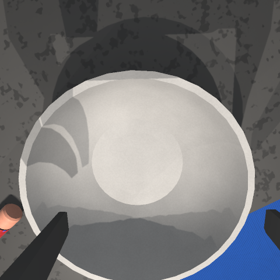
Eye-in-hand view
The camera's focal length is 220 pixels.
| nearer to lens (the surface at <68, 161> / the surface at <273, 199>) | The surface at <68, 161>. |
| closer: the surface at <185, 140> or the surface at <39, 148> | The surface at <39, 148>. |
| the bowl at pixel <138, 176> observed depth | 13.5 cm. |
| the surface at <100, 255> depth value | 11.8 cm. |
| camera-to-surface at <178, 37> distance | 11.9 cm. |
